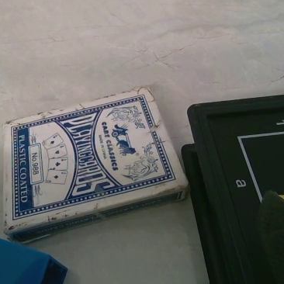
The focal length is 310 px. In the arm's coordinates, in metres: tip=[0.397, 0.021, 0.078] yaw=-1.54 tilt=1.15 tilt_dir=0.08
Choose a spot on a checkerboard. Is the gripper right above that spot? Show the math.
Checkerboard: pixel (281, 160)
Going straight down, the gripper lands at: (126, 261)
Gap right in the image ≈ 0.068 m
Gap up in the image ≈ 0.028 m
Image right, in the arm's axes = (cos(yaw), sin(yaw)) = (cos(-1.54), sin(-1.54)) = (0.031, -1.000)
Image up, in the arm's axes = (-sin(yaw), cos(yaw)) = (1.000, 0.031)
Move = gap right × image right + gap up × image up = 0.068 × (0.031, -1.000) + 0.028 × (1.000, 0.031) = (0.030, -0.067) m
Target = tip + move = (0.397, 0.021) + (0.030, -0.067) = (0.427, -0.046) m
Length of the move = √(0.030² + (-0.067)²) = 0.073 m
Lined up (within 0.02 m)? 0.073 ≥ 0.02, so no
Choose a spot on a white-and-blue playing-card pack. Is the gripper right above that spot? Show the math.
White-and-blue playing-card pack: pixel (91, 160)
Going straight down, the gripper lands at: (126, 261)
Gap right in the image ≈ -0.015 m
Gap up in the image ≈ 0.044 m
Image right, in the arm's axes = (cos(yaw), sin(yaw)) = (cos(-1.54), sin(-1.54)) = (0.031, -1.000)
Image up, in the arm's axes = (-sin(yaw), cos(yaw)) = (1.000, 0.031)
Move = gap right × image right + gap up × image up = -0.015 × (0.031, -1.000) + 0.044 × (1.000, 0.031) = (0.044, 0.016) m
Target = tip + move = (0.397, 0.021) + (0.044, 0.016) = (0.441, 0.037) m
Length of the move = √(0.044² + 0.016²) = 0.047 m
Lined up (within 0.02 m)? 0.047 ≥ 0.02, so no
